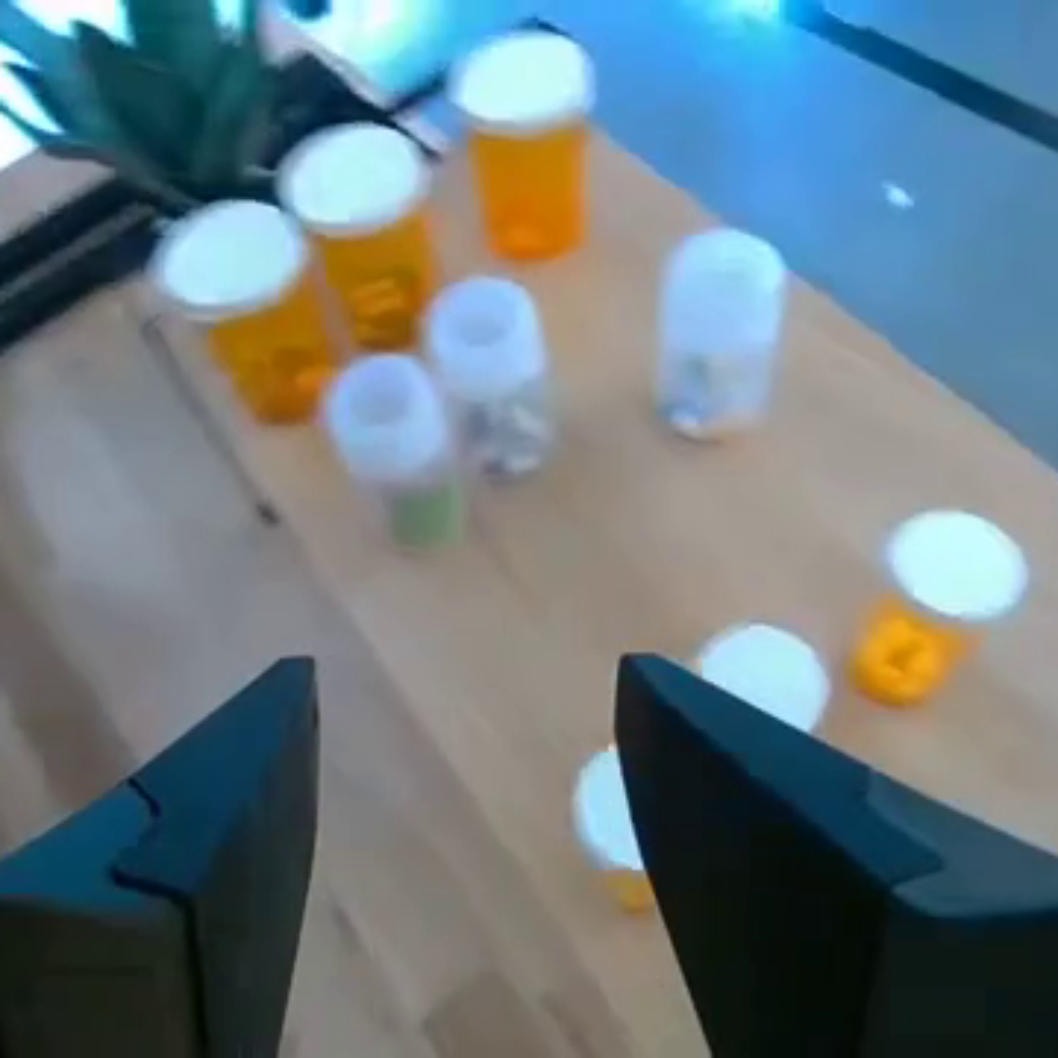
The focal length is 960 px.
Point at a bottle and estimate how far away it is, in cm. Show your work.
Location: (721, 283)
Edges: (659, 326), (778, 343)
Size in the image = √((778 − 659)² + (343 − 326)²) = 120 px
Real size ≈ 3.3 cm
Distance from the camera = focal length × real size ÷ size in the image = 960 × 3.3 ÷ 120 = 26.4 cm
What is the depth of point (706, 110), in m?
1.836
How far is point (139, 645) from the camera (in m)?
0.478
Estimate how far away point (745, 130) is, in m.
1.787
